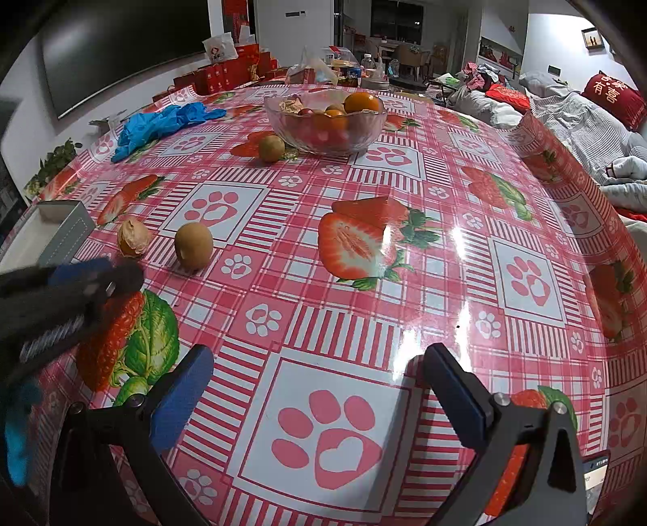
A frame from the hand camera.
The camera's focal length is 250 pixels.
Prompt: Relative to the surface at (194, 377), how far back does the surface at (399, 248) sit?
Response: 6.5 cm

Prompt: What's the camera depth reading for the surface at (364, 454)?
Response: 8.4 cm

Prompt: camera to the surface at (413, 474) distance pls
Response: 7.7 cm

Prompt: Depth check: which is nearer the camera, the surface at (394, 149) or the surface at (256, 450)?
Response: The surface at (256, 450)

Prompt: From the surface at (413, 474), how far is the surface at (194, 377)?
Response: 10.2 cm

Prompt: Find the depth of the surface at (464, 433).
Response: 6.2 cm

Prompt: Work out how far the surface at (394, 149) is from the surface at (364, 454).
Response: 26.9 cm

